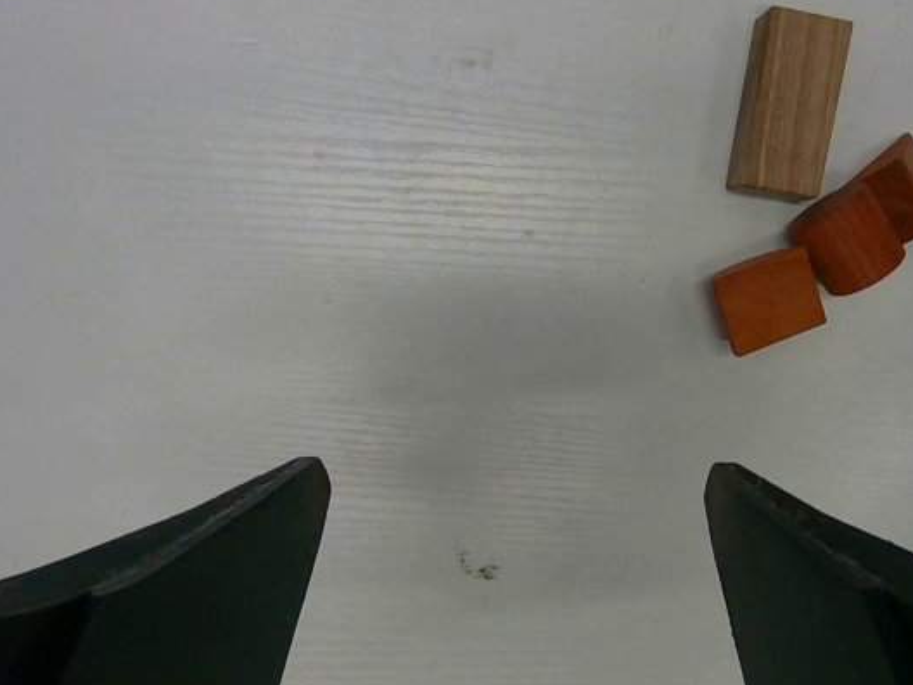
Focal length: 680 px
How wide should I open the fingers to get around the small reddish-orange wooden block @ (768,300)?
My estimate is 0.035 meters.
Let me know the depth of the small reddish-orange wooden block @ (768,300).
About 0.238 meters from the camera.
